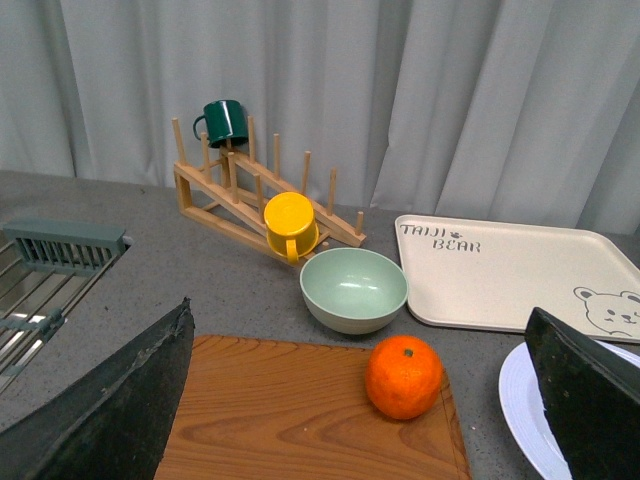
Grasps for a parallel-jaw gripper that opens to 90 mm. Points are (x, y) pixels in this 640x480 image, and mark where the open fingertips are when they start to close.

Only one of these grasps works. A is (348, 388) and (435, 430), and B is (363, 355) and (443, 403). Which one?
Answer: B

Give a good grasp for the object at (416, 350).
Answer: [[358, 361], [449, 393]]

